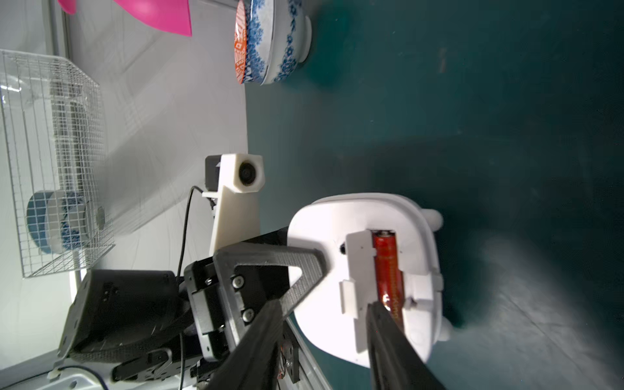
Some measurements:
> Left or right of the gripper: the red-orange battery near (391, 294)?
right
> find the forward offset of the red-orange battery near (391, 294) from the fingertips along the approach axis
0.5 in
